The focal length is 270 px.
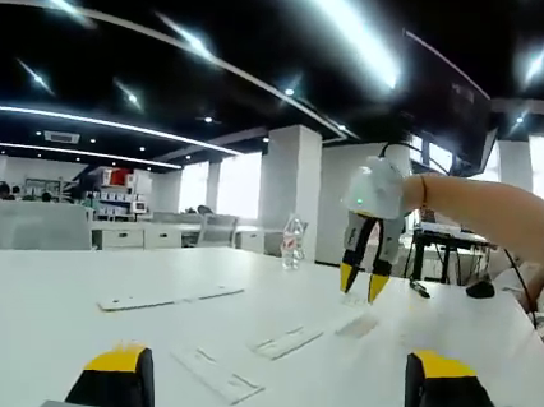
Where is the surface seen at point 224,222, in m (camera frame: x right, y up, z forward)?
(-0.483, -0.190, 2.701)

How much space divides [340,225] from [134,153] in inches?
191.97

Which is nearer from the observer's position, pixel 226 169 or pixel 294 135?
pixel 294 135

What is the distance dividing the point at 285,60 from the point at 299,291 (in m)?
3.06

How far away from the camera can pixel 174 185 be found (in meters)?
5.93

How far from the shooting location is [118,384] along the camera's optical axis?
0.06m

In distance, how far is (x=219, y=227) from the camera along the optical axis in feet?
8.71

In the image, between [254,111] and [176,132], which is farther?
[176,132]

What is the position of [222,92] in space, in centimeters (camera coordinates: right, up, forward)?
(-73.4, 167.9, 378.6)

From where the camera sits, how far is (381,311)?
0.44 metres

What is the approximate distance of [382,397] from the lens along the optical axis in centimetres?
18.3

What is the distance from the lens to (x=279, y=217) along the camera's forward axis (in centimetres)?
466.4

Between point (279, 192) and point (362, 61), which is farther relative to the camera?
point (279, 192)

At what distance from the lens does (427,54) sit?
2.372 feet

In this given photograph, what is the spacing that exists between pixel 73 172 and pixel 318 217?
5879mm

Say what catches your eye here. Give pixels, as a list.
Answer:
- water bottle (291, 243)
- white table (0, 332)

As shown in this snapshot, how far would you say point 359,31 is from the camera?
6.587ft

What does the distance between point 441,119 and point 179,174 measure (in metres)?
5.85
